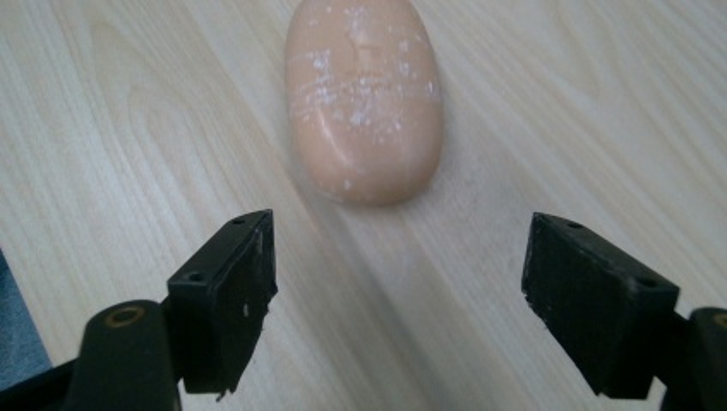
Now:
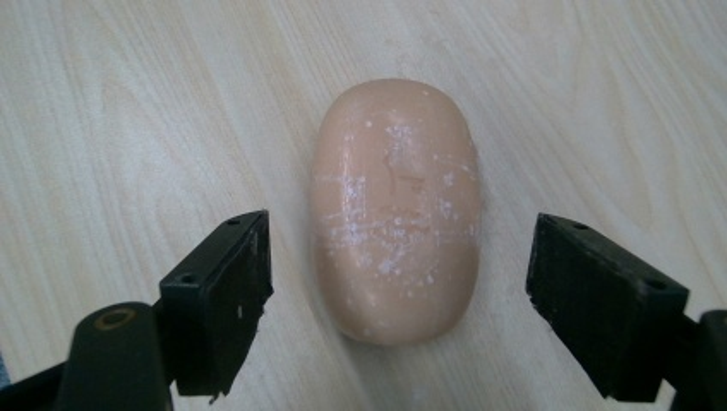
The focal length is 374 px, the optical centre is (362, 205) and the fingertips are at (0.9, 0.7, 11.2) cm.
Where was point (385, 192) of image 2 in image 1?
[349, 59]
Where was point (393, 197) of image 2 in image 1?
[356, 63]
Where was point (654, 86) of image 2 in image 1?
out of view
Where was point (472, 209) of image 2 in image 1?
[429, 70]
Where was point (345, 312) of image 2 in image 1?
[325, 172]
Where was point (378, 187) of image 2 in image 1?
[342, 56]
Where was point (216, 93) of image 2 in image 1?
[195, 23]
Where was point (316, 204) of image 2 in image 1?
[289, 82]
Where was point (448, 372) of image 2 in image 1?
[432, 237]
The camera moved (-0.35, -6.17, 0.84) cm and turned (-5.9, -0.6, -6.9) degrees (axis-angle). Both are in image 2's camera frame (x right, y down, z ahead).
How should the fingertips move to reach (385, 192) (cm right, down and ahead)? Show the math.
Same point in image 1: (349, 59)
Lens distortion: small
Corrected for the turn = (349, 59) rotated by (5.9, 0.6, 6.9) degrees = (373, 12)
Disparity in y = 12 - 192 = -180 px
Pixels from centre = 12 - 205 = -193 px
Depth = (focal length * move down - pixels from centre * move ahead) / disparity = (374 * (-6.17) - (-193) * 0.84) / (-180) = (-2307.58 - (-162.12)) / (-180) = -2145.46 / (-180) = 11.9 cm
Right of the camera = (x - centre x) * depth / focal length = (385 - 362) * 11.9 / 374 = 0.7 cm
Down from the camera = (y - centre y) * depth / focal length = (192 - 205) * 11.9 / 374 = -0.4 cm
From the fingertips = (right, down, depth) - fingertips = (0.7, -0.4, 11.9) - (0.9, 0.7, 11.2) = (-0.2, -1.1, 0.7) cm
Between the fingers? maybe
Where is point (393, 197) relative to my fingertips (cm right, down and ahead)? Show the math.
Same point in image 1: (356, 63)
Lens distortion: small
Corrected for the turn = (356, 63) rotated by (5.9, 0.6, 6.9) degrees = (380, 18)
Disparity in y = 18 - 197 = -179 px
Pixels from centre = 18 - 205 = -187 px
Depth = (focal length * move down - pixels from centre * move ahead) / disparity = (374 * (-6.17) - (-187) * 0.84) / (-179) = (-2307.58 - (-157.08)) / (-179) = -2150.5 / (-179) = 12.0 cm
Right of the camera = (x - centre x) * depth / focal length = (393 - 362) * 12.0 / 374 = 1.0 cm
Down from the camera = (y - centre y) * depth / focal length = (197 - 205) * 12.0 / 374 = -0.3 cm
From the fingertips = (right, down, depth) - fingertips = (1.0, -0.3, 12.0) - (0.9, 0.7, 11.2) = (0.1, -1.0, 0.8) cm
Between the fingers? maybe
